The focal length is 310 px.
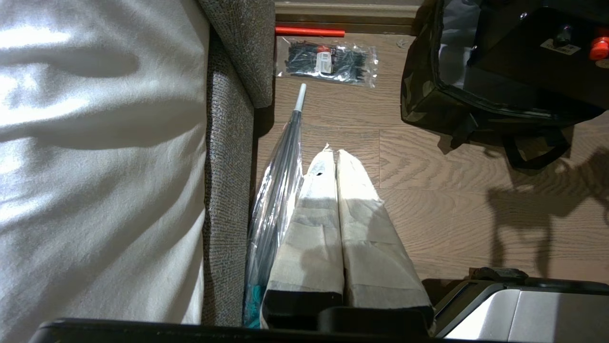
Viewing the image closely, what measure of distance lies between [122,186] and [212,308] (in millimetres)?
217

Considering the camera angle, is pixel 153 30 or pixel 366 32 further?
pixel 366 32

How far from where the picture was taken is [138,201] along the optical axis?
0.21 meters

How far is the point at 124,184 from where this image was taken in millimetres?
197

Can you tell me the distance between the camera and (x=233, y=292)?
1.434 feet

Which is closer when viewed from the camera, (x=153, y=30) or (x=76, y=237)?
(x=76, y=237)

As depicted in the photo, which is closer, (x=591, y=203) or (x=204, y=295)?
(x=204, y=295)

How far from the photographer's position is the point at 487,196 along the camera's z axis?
2.122ft

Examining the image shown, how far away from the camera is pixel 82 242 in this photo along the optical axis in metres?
0.17

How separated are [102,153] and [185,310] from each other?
0.16 meters

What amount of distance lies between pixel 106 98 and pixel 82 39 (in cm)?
3.1

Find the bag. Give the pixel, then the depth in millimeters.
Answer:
[423,95], 567 millimeters

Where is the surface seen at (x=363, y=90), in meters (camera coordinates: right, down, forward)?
(0.138, -0.191, 0.696)

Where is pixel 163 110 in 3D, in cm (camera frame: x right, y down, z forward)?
(-10.4, -4.9, 23.3)

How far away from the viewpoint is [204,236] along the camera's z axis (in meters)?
0.33

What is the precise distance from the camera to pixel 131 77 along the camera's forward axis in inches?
7.79

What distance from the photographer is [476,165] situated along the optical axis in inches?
25.93

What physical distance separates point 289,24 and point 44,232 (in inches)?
27.02
